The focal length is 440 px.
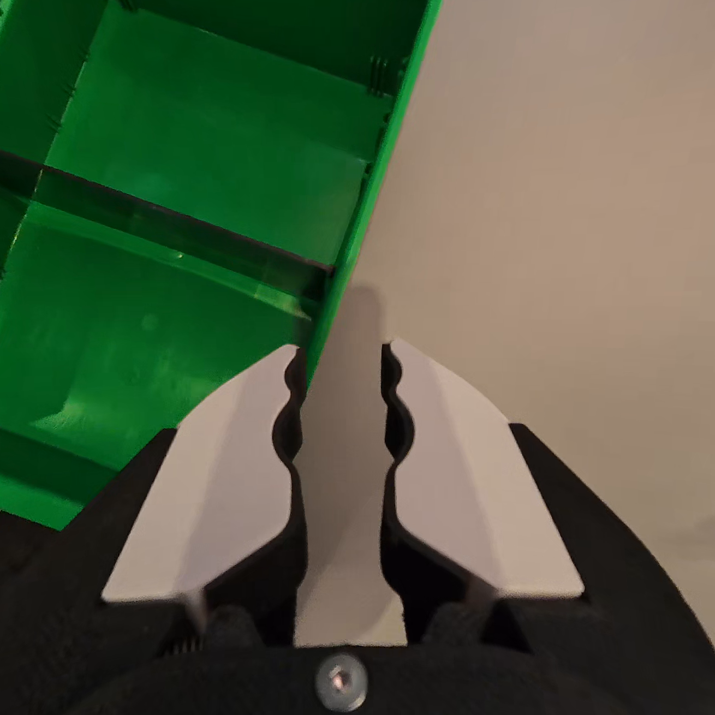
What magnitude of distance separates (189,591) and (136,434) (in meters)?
0.213

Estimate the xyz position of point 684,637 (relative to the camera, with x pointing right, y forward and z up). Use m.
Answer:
(0.043, 0.058, -0.038)

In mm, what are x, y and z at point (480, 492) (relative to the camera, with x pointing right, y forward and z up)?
(22, 79, -25)

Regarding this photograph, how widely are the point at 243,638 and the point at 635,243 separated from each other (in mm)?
295

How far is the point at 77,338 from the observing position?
252mm

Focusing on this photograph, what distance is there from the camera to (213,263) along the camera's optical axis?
257mm

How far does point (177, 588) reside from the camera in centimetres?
6.2

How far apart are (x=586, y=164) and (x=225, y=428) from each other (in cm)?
27.3

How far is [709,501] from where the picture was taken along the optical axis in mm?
253

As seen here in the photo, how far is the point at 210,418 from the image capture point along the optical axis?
97 millimetres

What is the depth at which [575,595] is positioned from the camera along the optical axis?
2.45 inches

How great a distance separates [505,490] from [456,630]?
2.9 cm

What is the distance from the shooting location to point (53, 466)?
223mm

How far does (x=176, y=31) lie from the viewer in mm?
270

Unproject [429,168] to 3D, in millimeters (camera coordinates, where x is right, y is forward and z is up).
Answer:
(41, 268, 110)

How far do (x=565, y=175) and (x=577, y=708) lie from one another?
0.929 feet

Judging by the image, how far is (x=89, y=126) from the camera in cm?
26.3
